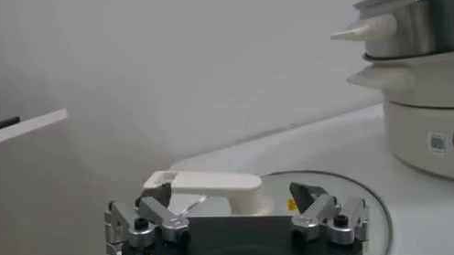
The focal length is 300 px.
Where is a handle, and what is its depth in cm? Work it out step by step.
Pixel: (374, 27)
Opposite edges: (334, 39), (397, 23)
Apparent size = sqrt((397 - 334)**2 + (39 - 23)**2) = 65 px
Physical size ~ 6.9 cm
Distance from the camera = focal length * physical size / apparent size = 300 * 6.9 / 65 = 31.8 cm
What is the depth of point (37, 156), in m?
0.822
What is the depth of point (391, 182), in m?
0.371
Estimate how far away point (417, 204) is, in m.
0.317
